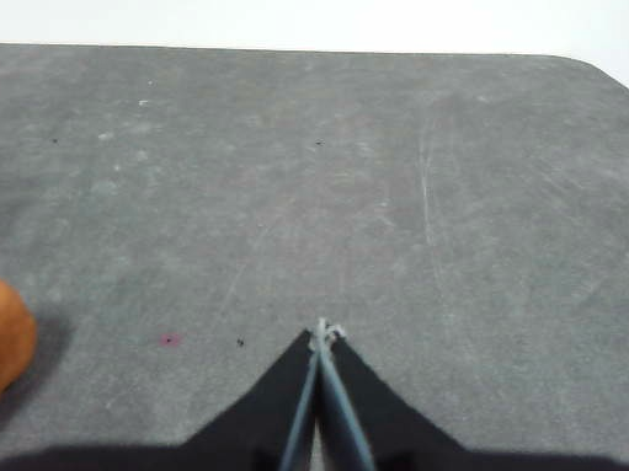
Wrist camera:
**Question:** In terms of distance to the camera, which is greater: pixel (x=336, y=407) or pixel (x=614, y=69)?
**Answer:** pixel (x=614, y=69)

**Question:** Range to pixel (x=149, y=7)?
**Answer:** 683 millimeters

**Question:** How much further away from here is pixel (x=616, y=257) than pixel (x=453, y=325)?
**Answer:** 58 millimeters

**Question:** depth of pixel (x=1, y=42)
**Answer:** 698 millimeters

